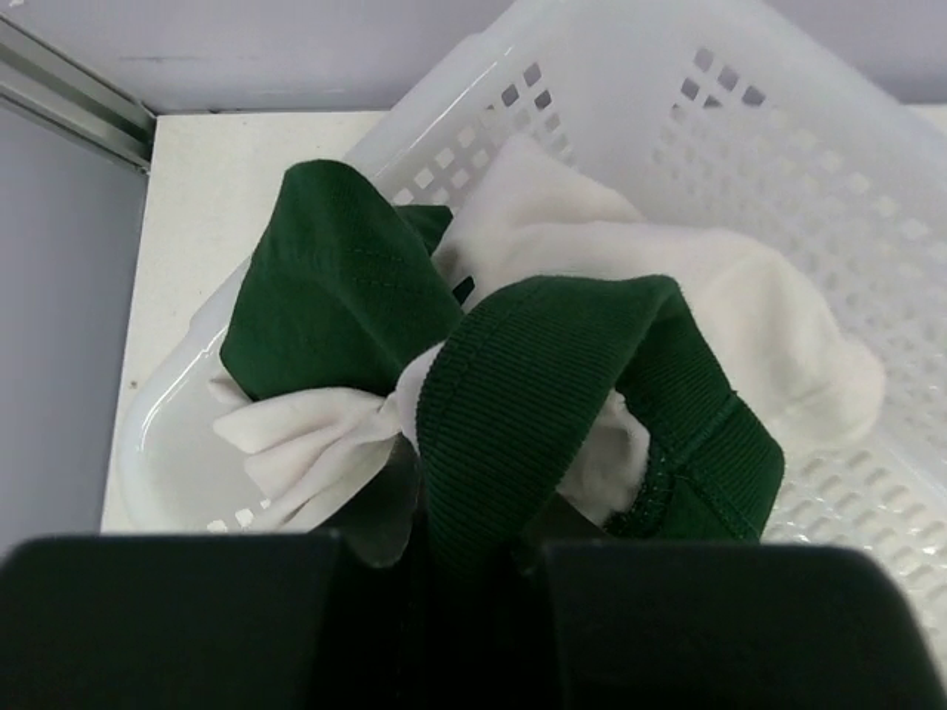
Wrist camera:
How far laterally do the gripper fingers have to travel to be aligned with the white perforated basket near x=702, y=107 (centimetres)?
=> 7.9 centimetres right
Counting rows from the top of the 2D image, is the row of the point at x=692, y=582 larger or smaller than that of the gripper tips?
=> larger
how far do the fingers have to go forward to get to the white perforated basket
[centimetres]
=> 11.2 centimetres
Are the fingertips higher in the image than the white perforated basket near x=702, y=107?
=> no
